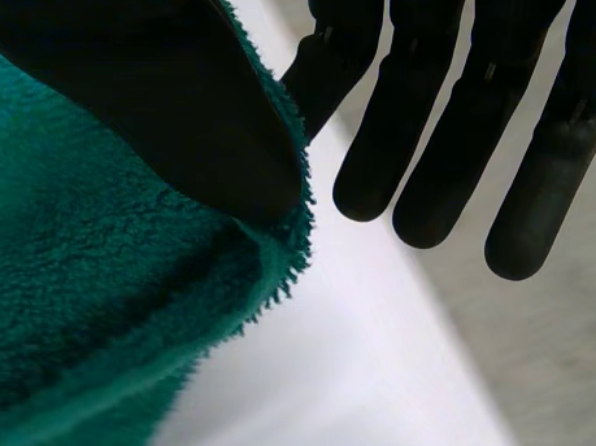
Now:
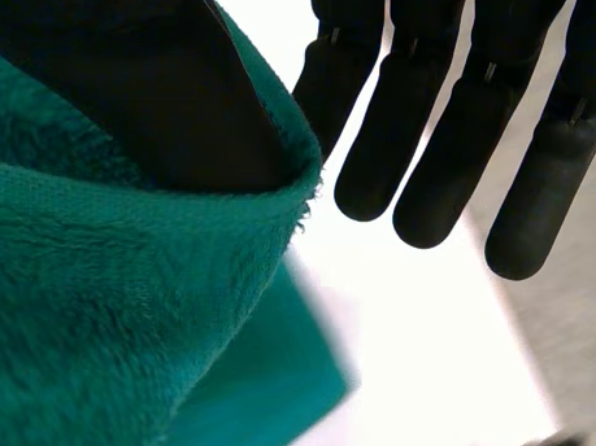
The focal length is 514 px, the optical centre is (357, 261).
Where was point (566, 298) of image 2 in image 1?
[528, 367]
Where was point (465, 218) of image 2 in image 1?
[432, 296]
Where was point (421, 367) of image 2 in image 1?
out of view
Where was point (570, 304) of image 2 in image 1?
[532, 371]
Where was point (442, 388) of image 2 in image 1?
out of view
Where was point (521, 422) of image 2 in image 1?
out of view
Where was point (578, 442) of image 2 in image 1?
out of view
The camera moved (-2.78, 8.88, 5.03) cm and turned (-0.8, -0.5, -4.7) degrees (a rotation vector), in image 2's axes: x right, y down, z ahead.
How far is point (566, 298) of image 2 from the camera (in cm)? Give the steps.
In image 1: (528, 367)
Lens distortion: small
Without the rotation = (528, 367) rotated by (0.8, 0.5, 4.7) degrees = (523, 374)
Parallax in y = 374 − 298 = 76 px
Pixels from centre = 374 − 261 = 113 px
Depth = (focal length × move down − pixels from centre × move ahead) / parallax = (514 × 8.88 − 113 × 5.03) / 76 = (4564.32 − 568.39) / 76 = 3995.93 / 76 = 52.6 cm
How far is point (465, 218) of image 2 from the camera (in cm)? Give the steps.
In image 1: (432, 296)
Lens distortion: small
Without the rotation = (432, 296) rotated by (0.8, 0.5, 4.7) degrees = (434, 295)
Parallax in y = 295 − 218 = 77 px
Pixels from centre = 295 − 261 = 34 px
Depth = (focal length × move down − pixels from centre × move ahead) / parallax = (514 × 8.88 − 34 × 5.03) / 77 = (4564.32 − 171.02) / 77 = 4393.3 / 77 = 57.1 cm
